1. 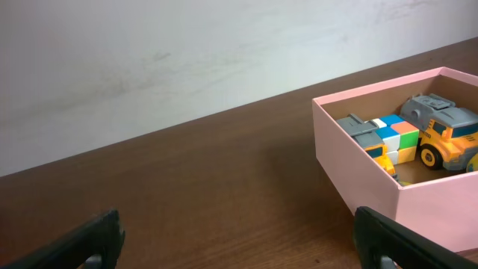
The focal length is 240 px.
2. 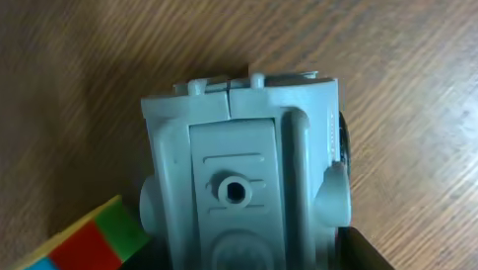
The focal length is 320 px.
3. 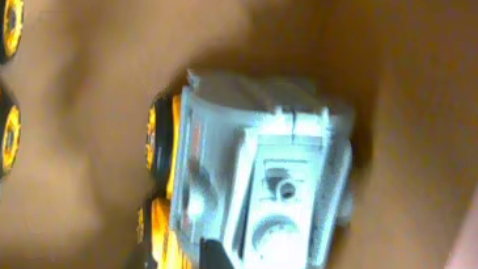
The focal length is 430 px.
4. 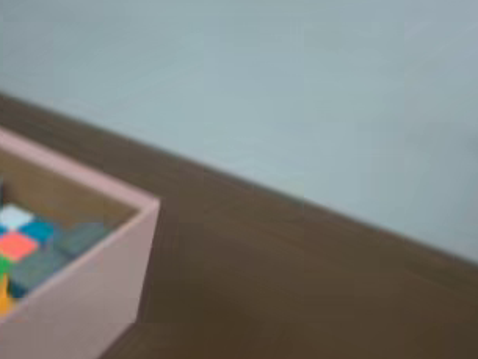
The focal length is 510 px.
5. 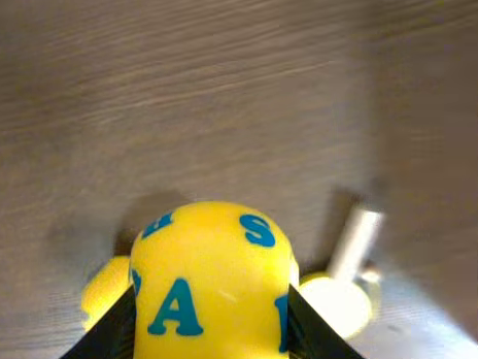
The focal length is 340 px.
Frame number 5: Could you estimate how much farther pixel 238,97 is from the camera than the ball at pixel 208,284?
~146 mm
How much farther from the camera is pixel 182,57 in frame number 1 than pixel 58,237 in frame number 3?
379 mm
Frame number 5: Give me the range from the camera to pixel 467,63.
~213 mm
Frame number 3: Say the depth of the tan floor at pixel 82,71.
~150 mm
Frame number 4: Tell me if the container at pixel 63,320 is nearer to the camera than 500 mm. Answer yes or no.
Yes
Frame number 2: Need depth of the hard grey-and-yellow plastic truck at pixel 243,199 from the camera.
~69 mm
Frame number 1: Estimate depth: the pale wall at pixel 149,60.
~541 mm
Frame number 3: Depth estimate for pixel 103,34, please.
~148 mm
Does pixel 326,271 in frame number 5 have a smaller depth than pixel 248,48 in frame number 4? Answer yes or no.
Yes
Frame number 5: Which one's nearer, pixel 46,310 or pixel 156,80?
Pixel 156,80
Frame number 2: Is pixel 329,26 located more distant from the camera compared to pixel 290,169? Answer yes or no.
Yes
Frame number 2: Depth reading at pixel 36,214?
~156 mm
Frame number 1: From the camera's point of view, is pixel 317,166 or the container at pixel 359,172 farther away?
Pixel 317,166
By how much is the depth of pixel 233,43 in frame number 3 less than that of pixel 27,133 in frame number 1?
394 mm
